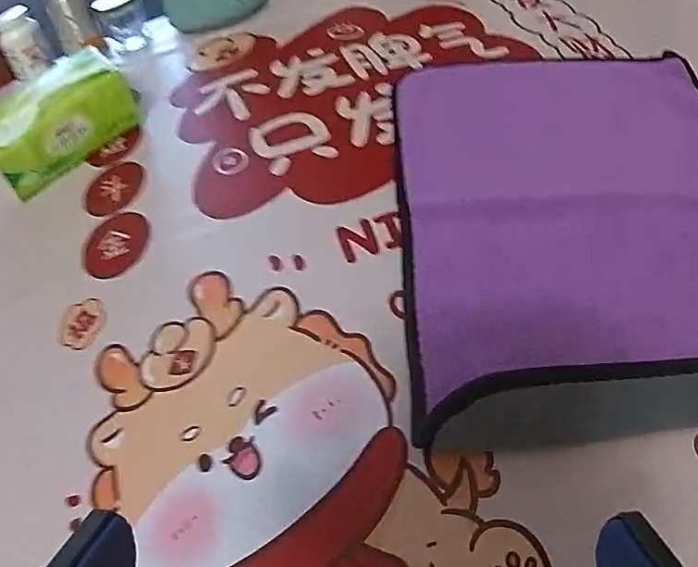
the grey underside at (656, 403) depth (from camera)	25.3 cm
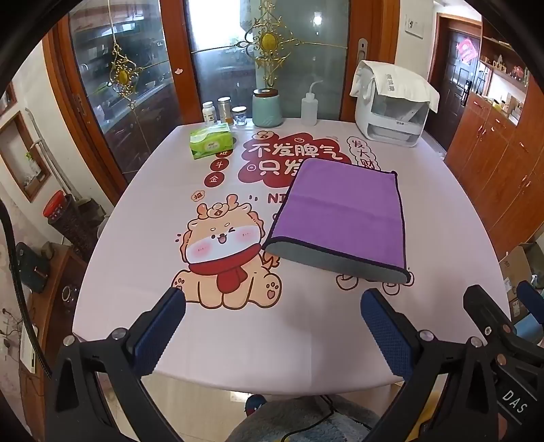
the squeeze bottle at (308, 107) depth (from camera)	66.3 cm
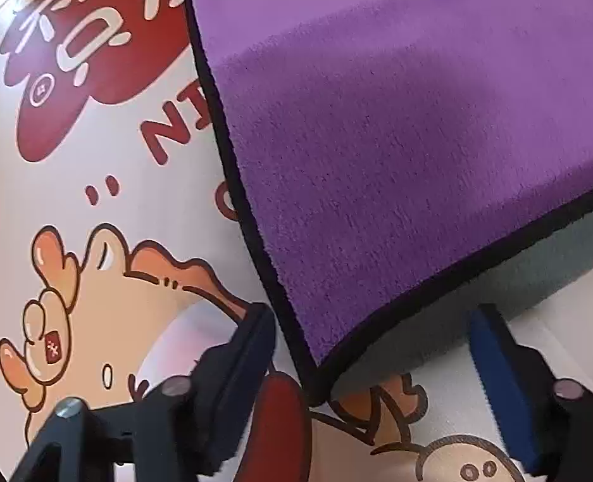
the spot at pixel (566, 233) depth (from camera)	11.7 cm
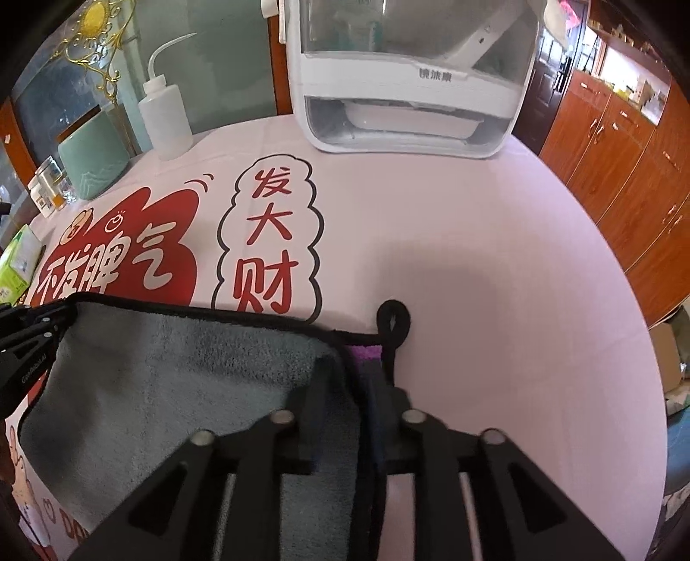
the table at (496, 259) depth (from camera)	18.9 cm
